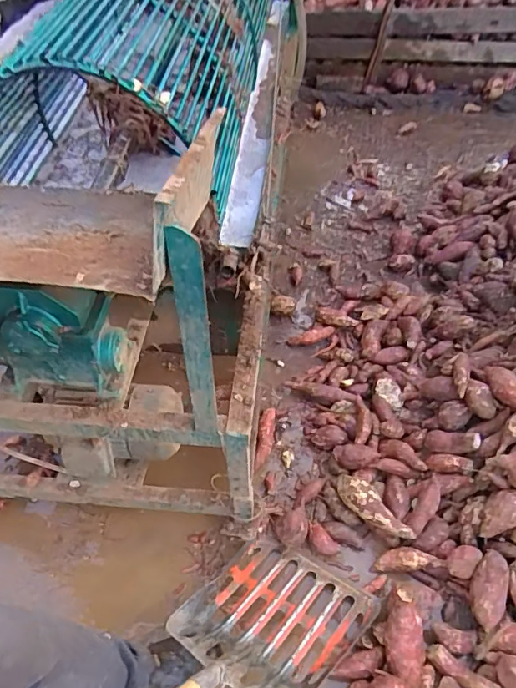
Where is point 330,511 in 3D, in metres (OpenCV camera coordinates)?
(0.186, 0.435, 1.224)

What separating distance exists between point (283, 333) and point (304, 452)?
0.471 metres

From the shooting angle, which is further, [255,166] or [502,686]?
[255,166]

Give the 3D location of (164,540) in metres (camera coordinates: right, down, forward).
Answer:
(-0.237, 0.502, 1.199)

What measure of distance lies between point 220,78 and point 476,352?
0.961 m

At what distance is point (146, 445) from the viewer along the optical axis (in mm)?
1074

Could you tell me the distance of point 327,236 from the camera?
2100mm

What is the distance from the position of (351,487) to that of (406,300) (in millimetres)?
788

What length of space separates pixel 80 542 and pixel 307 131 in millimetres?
2264

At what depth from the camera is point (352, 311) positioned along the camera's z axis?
1755 millimetres

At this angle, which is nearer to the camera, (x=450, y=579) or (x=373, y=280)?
(x=450, y=579)

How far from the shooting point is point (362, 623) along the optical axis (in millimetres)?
1021

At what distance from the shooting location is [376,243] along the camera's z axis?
2.079 m

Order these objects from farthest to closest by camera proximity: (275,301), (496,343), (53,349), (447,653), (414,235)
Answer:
(414,235) > (275,301) > (496,343) > (447,653) > (53,349)

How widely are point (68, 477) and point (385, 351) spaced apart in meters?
0.985

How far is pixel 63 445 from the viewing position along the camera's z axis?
1.029 m

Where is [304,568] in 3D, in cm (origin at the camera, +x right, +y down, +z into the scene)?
(11.3, 54.5, 113.0)

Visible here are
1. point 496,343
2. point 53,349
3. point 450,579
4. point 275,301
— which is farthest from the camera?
point 275,301

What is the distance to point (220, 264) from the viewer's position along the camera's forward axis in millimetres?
1141

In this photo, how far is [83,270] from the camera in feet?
2.113

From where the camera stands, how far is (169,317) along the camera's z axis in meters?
1.278

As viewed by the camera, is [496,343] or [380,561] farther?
[496,343]

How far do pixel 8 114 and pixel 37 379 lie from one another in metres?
0.777
